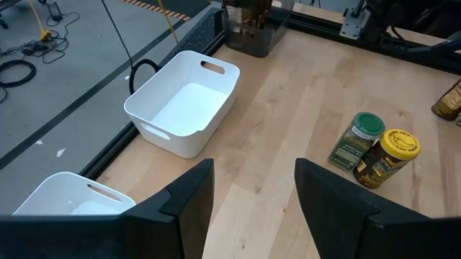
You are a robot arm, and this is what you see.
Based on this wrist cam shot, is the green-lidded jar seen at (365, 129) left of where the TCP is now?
no

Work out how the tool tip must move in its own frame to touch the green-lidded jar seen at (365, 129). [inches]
right by 7 / down by 2 / forward by 9

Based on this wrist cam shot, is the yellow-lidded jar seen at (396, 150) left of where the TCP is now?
no

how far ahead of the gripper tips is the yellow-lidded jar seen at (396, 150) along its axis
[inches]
8

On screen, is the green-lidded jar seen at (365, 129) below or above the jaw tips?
above

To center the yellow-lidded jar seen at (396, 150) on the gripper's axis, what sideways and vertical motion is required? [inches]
right by 8 / down by 3

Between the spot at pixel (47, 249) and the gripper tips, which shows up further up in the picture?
the gripper tips

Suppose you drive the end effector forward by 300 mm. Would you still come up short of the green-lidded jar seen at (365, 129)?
no

